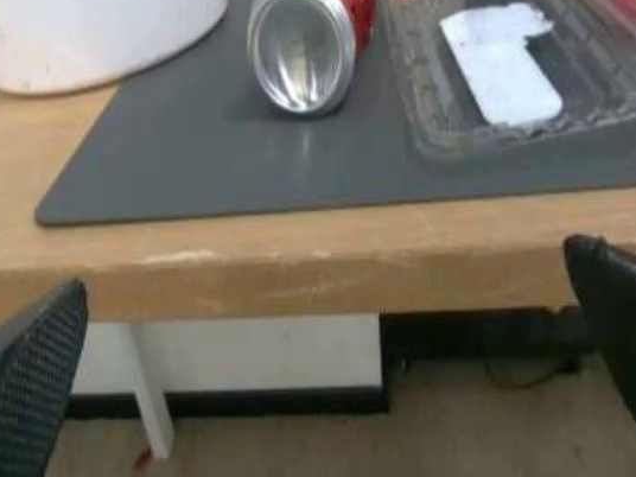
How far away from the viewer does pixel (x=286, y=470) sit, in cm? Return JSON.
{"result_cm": 108}
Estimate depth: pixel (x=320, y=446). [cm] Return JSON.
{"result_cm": 111}
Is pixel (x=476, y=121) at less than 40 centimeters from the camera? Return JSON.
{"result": true}
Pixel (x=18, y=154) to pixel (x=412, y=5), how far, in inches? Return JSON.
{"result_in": 10}
